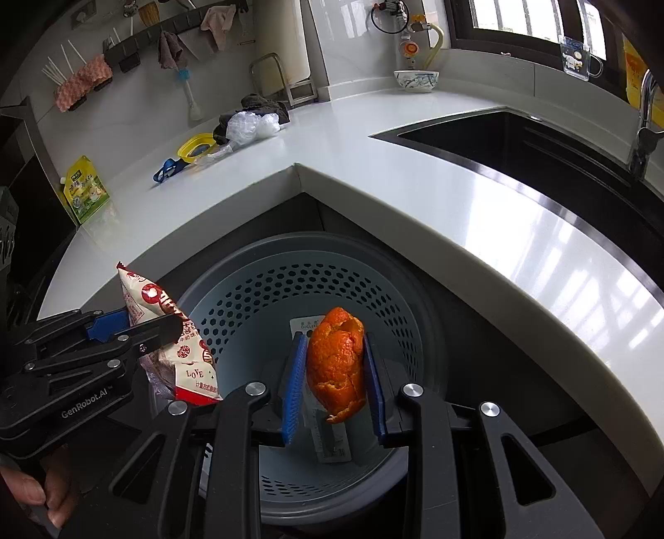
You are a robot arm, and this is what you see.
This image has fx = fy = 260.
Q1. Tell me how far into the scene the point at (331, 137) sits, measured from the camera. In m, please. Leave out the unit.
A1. 0.285

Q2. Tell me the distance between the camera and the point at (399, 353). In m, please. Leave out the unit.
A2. 0.259

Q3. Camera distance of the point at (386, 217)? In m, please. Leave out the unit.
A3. 0.171

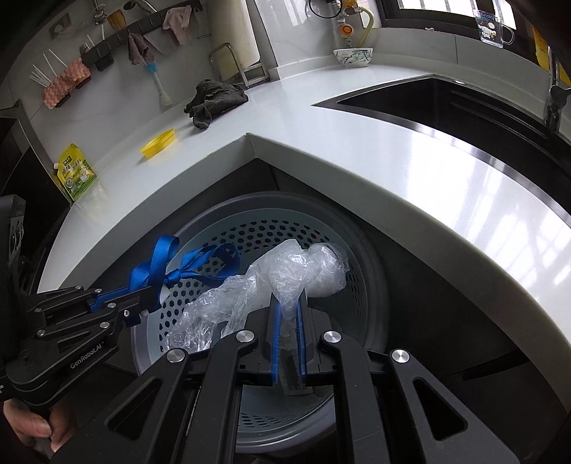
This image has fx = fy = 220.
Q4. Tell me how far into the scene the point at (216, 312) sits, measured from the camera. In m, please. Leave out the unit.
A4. 0.149

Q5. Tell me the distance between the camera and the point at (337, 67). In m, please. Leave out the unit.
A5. 0.487

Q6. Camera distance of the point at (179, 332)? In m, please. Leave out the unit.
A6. 0.155

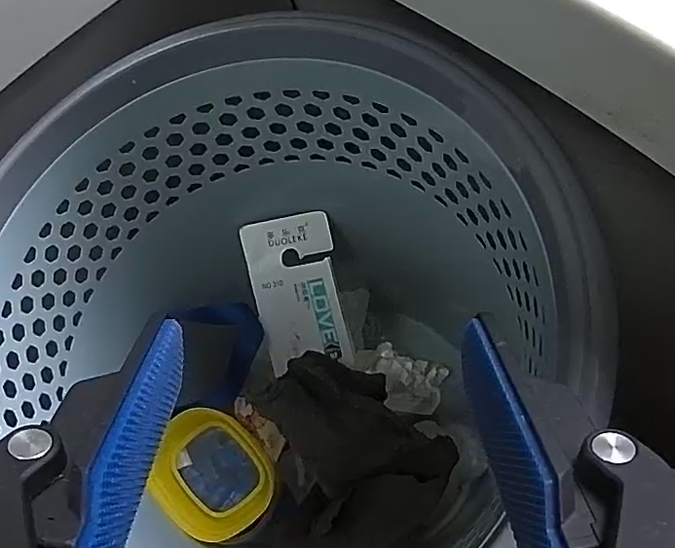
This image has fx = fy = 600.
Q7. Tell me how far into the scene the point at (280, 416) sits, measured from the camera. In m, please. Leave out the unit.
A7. 0.303

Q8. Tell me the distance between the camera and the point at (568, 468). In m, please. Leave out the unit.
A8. 0.078

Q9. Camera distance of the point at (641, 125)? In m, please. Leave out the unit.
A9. 0.130

